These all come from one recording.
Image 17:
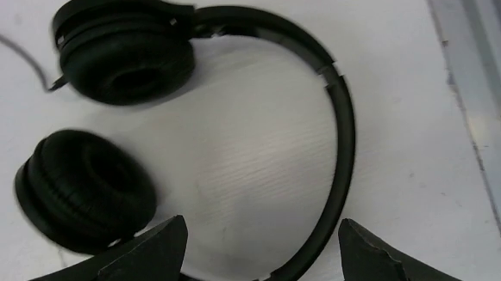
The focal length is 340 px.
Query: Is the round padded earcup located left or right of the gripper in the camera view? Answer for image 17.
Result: left
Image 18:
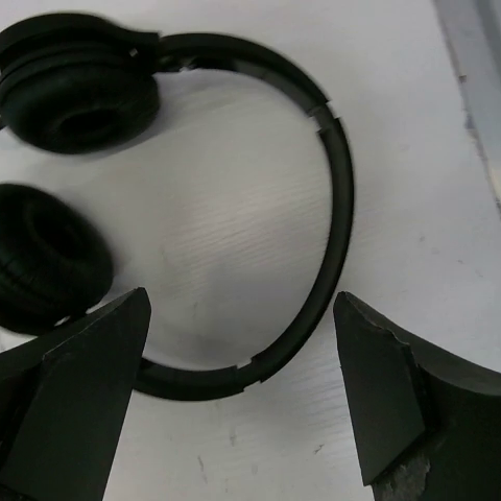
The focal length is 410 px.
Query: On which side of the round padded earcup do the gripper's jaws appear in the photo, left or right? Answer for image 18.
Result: right
